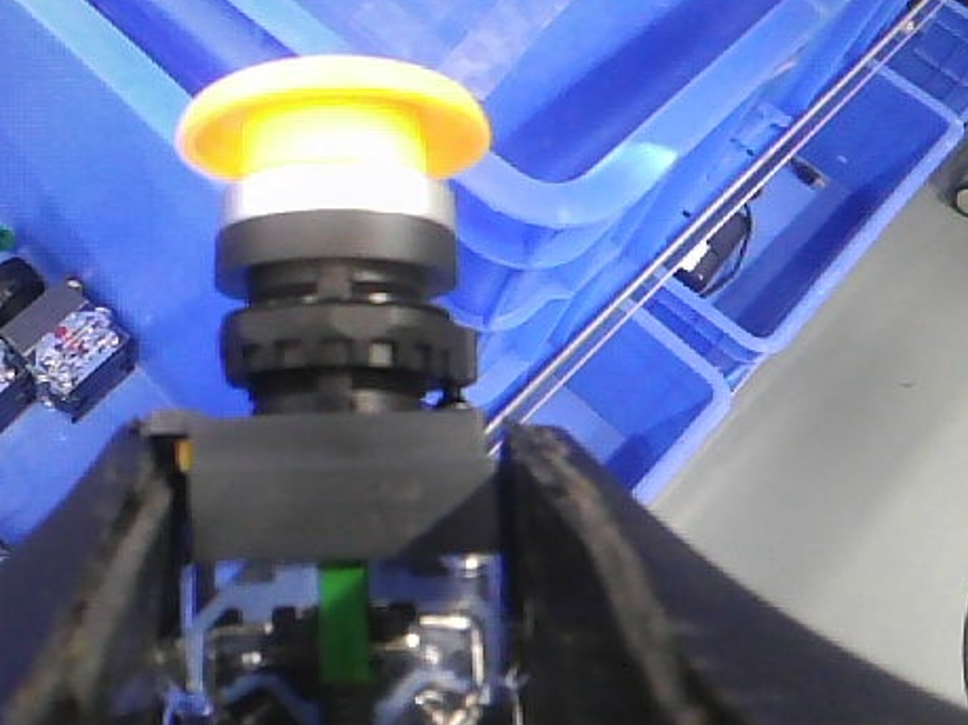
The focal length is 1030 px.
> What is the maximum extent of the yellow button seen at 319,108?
3.4cm
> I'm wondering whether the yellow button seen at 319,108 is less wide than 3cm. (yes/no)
Yes
